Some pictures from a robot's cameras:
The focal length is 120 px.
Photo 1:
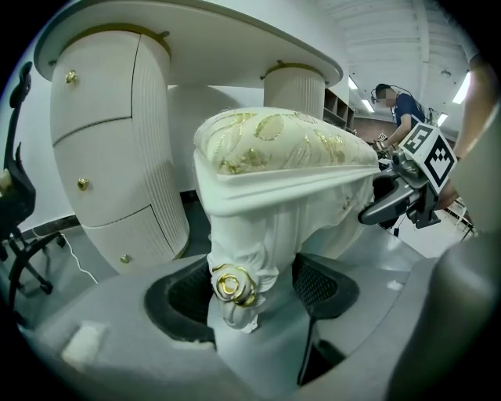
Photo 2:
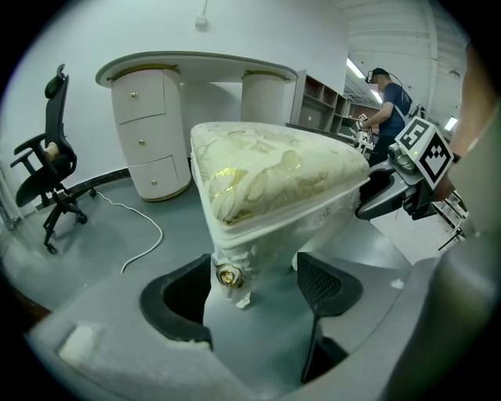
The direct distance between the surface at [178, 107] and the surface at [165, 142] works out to 233 millimetres.
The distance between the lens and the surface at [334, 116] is 1430 millimetres.
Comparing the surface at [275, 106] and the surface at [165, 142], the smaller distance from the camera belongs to the surface at [165, 142].
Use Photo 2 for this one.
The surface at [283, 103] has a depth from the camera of 1149 millimetres.
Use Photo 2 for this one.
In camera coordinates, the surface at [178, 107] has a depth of 532 millimetres.
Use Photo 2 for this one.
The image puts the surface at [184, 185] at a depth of 755 millimetres.
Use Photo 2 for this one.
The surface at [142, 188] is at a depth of 586 millimetres.
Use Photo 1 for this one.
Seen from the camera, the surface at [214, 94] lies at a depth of 687 millimetres.
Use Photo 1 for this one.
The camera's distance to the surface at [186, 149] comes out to 862 millimetres.
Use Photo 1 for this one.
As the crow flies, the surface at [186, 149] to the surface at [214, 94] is 482 millimetres.
